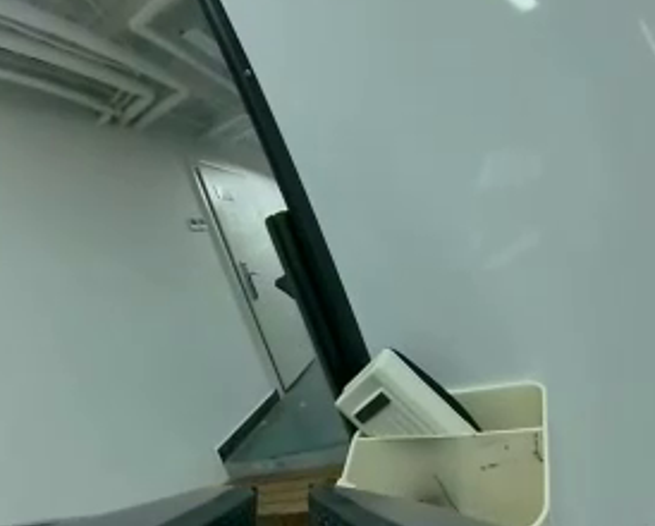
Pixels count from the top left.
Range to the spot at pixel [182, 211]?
approx. 99.3 in
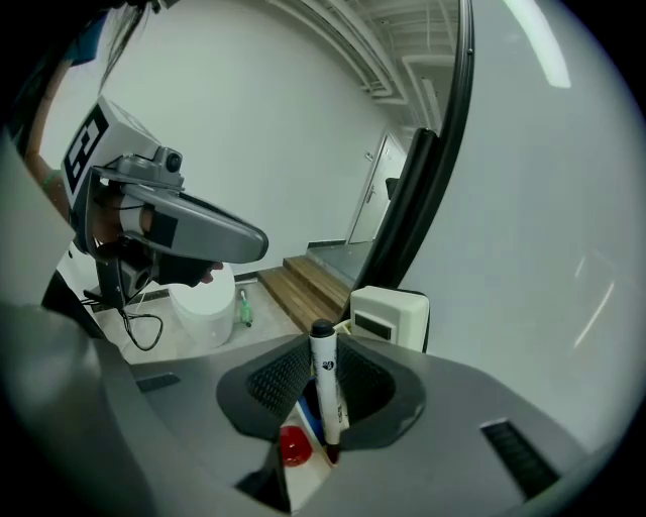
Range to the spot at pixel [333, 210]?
approx. 83.6 in
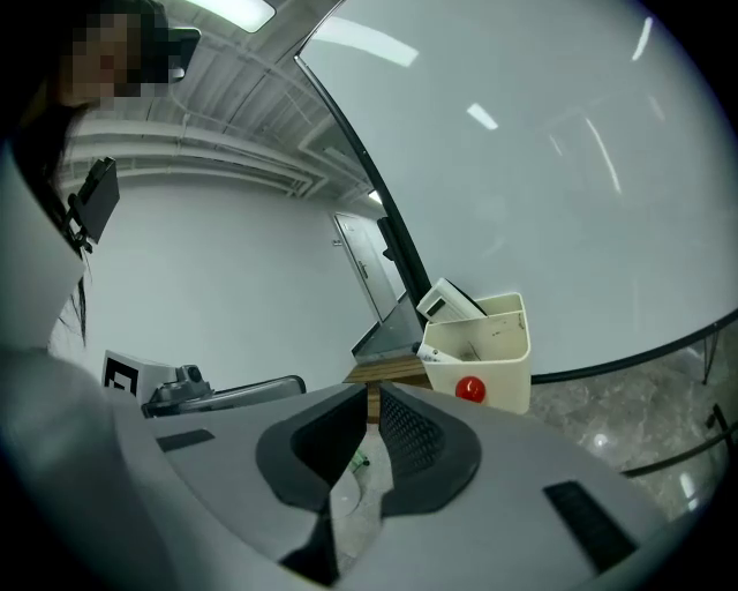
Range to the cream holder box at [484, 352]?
approx. 7.3 in
